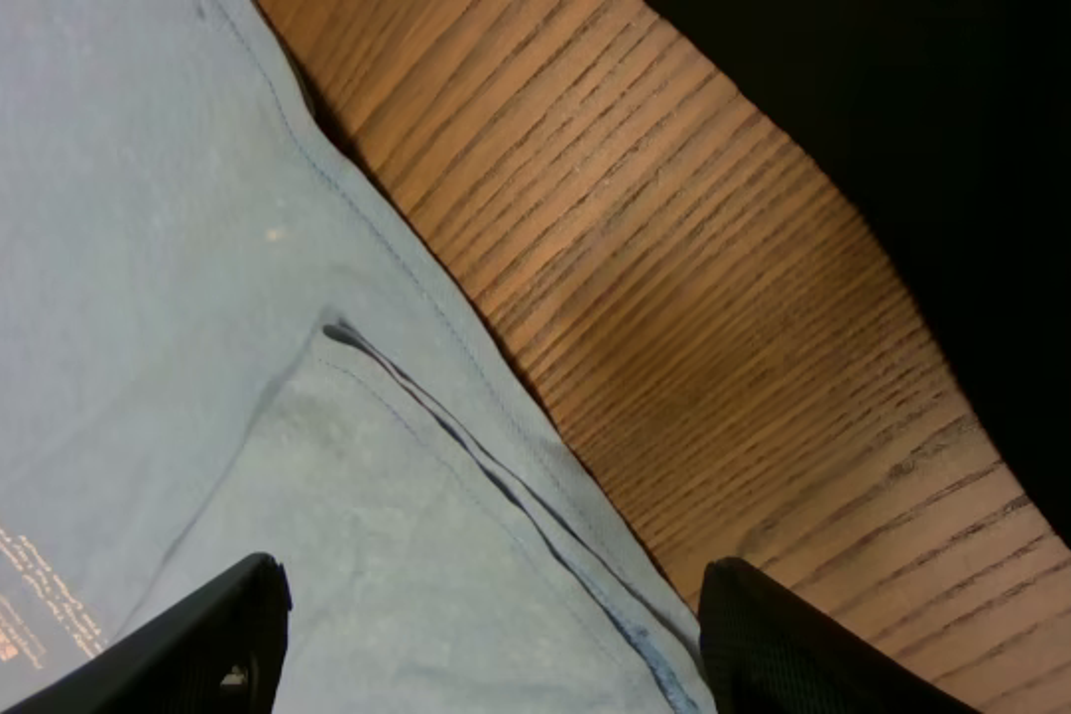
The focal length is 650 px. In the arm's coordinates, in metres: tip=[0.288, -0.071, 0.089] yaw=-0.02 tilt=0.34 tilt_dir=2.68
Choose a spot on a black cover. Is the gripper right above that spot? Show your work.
Black cover: at (954, 100)
Spot straight below the gripper: (600, 385)
Offset right in the image ~ 0.074 m
Offset up in the image ~ 0.074 m
Image right, in the arm's axes = (cos(yaw), sin(yaw)) = (cos(-0.02), sin(-0.02)) = (1.000, -0.020)
Image up, in the arm's axes = (-sin(yaw), cos(yaw)) = (0.020, 1.000)
Move = offset right * image right + offset up * image up = 0.074 * (1.000, -0.020) + 0.074 * (0.020, 1.000) = (0.075, 0.073) m
New position = tip + move = (0.288, -0.071) + (0.075, 0.073) = (0.363, 0.002) m
Length of the move = sqrt(0.075**2 + 0.073**2) = 0.105 m
Lined up (within 0.02 m)? 0.105 >= 0.02, so no
